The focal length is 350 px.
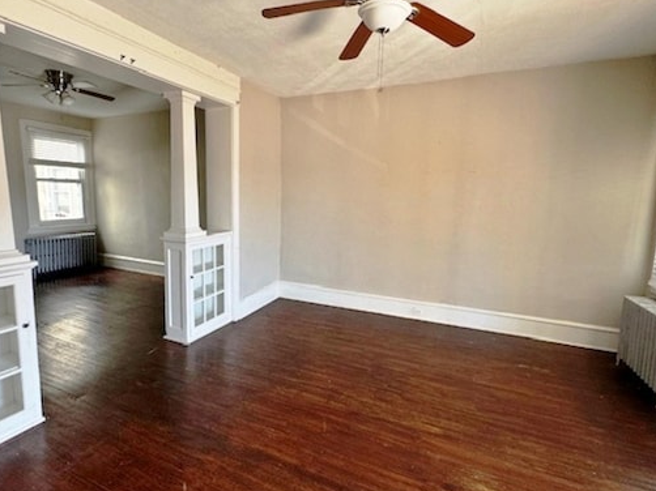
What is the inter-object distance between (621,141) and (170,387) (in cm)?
432

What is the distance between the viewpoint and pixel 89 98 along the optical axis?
443 centimetres

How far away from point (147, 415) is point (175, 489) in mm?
673

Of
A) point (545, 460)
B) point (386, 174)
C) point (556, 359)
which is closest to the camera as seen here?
point (545, 460)

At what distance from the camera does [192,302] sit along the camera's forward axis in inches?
129

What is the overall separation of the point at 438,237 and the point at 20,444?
3.80 m

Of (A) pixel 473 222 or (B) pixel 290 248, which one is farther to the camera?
(B) pixel 290 248

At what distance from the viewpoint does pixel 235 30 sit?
247cm

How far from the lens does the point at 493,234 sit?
375cm

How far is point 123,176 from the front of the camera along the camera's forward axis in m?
5.72

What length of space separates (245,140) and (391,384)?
2816mm

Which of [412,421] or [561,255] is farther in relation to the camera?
[561,255]

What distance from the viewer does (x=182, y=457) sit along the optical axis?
1.91 metres

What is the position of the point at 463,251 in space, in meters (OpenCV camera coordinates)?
(1.45, 0.05, 3.87)

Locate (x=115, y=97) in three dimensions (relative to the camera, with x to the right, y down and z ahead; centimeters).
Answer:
(-282, -197, 437)

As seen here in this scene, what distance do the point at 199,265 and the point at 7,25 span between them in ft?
7.25

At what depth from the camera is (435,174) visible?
3.87 m

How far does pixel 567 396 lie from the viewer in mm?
2728

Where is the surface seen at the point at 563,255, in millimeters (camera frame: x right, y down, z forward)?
(2267, 86, 3537)

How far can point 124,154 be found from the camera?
564cm

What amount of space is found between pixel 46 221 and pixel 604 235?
7.43 meters

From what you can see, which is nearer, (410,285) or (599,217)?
(599,217)

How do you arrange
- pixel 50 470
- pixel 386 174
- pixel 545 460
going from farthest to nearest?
1. pixel 386 174
2. pixel 545 460
3. pixel 50 470
